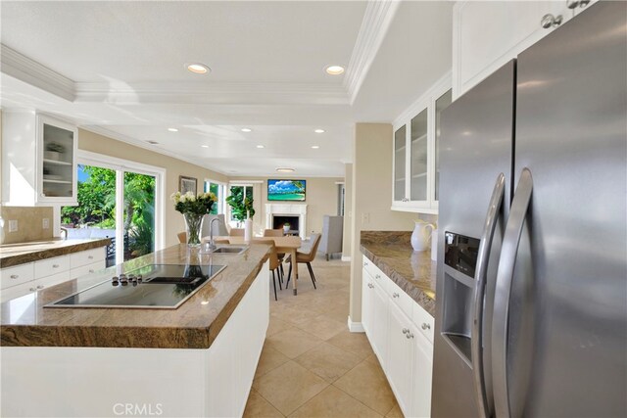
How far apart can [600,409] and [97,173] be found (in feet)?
16.2

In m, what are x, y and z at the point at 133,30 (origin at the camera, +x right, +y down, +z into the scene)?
(-1.04, -1.03, 1.65)

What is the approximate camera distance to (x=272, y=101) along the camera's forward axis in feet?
7.83

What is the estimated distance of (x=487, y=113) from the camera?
0.79 m

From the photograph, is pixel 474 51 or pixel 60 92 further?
pixel 60 92

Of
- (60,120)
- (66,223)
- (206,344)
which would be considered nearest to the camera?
(206,344)

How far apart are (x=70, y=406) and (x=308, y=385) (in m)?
1.49

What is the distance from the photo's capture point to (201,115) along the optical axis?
2730 mm

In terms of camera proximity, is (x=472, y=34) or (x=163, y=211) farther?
(x=163, y=211)

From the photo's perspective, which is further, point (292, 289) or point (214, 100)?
point (292, 289)

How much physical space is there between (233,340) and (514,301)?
3.88ft

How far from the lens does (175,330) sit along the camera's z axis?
963mm

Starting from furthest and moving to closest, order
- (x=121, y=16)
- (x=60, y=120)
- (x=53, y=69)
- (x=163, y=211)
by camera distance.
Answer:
(x=163, y=211)
(x=60, y=120)
(x=53, y=69)
(x=121, y=16)

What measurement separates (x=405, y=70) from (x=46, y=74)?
8.62 ft

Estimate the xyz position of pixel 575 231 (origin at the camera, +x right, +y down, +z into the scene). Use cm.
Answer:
(48, 4, 52)

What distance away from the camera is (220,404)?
116cm

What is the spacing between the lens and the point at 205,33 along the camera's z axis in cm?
166

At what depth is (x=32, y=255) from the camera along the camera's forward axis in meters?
2.25

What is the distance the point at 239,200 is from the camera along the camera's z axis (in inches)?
396

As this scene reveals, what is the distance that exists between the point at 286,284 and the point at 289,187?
562 cm

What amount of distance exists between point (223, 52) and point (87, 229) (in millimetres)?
3338

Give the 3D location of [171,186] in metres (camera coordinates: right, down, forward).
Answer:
(-2.78, -0.44, 5.61)

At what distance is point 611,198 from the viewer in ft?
1.52
